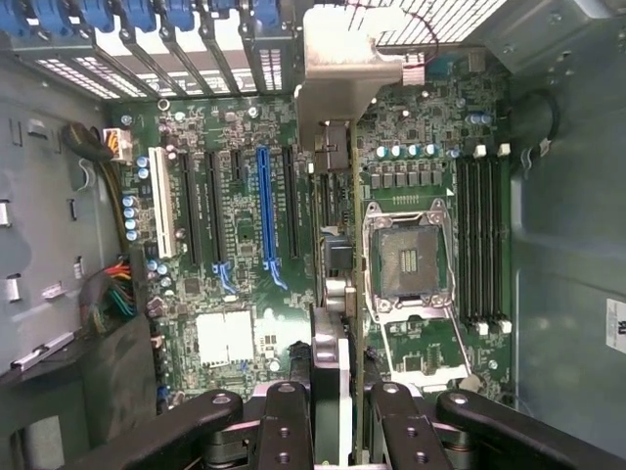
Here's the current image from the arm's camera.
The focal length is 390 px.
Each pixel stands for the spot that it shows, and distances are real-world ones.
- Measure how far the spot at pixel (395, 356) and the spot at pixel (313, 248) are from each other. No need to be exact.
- approx 12 cm
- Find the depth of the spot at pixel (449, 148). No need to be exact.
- 32 cm or so.
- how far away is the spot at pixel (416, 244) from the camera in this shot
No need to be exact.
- Roughly 32 cm from the viewpoint.
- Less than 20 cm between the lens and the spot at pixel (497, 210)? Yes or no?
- No
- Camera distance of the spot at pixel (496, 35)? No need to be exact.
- Around 25 cm.
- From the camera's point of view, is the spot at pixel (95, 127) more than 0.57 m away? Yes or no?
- No
